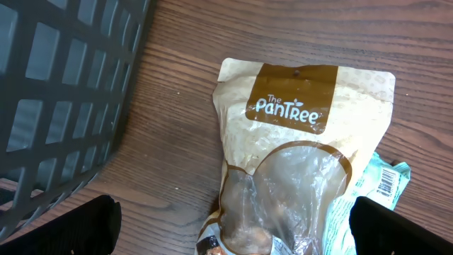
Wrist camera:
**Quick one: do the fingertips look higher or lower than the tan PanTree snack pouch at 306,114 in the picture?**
Lower

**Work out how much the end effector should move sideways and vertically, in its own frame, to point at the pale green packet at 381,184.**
Right: 14.5 centimetres, down: 7.0 centimetres

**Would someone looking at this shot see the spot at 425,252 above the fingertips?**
No

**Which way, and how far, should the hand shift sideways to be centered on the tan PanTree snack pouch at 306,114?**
Right: 6.7 centimetres

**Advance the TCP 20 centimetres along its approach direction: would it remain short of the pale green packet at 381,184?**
No

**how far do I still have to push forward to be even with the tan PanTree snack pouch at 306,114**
Around 10.9 centimetres

